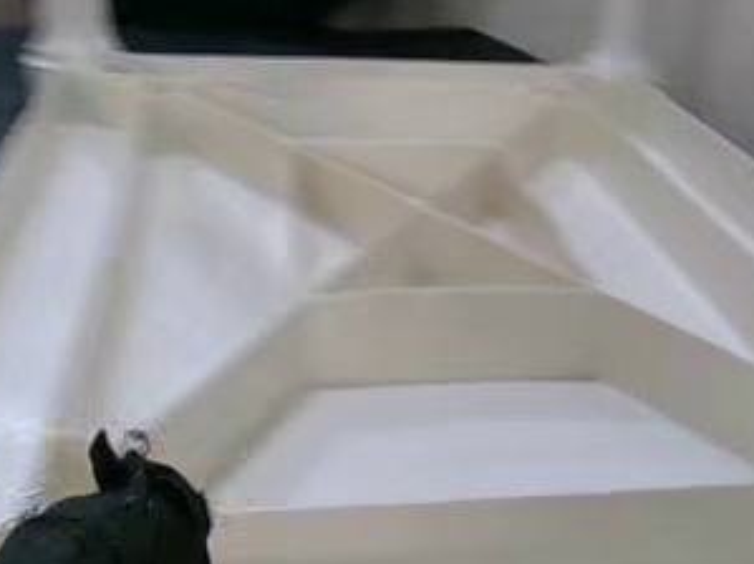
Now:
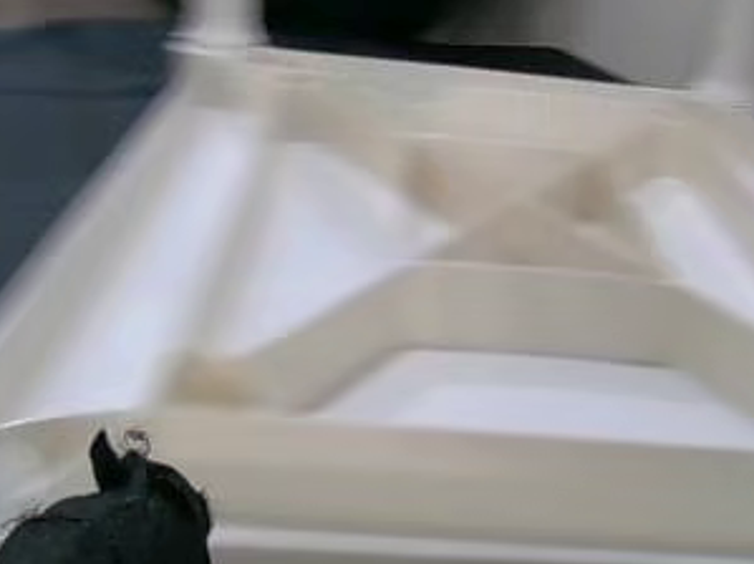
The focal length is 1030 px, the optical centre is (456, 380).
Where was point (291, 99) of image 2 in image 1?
[159, 109]
